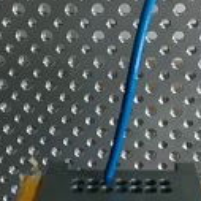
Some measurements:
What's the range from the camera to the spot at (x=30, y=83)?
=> 38.4cm
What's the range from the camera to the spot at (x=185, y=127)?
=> 38.0cm
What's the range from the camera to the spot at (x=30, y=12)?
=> 36.2cm
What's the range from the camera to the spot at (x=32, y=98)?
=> 38.9cm
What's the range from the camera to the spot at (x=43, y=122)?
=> 39.6cm
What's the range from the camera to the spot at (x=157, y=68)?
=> 36.5cm
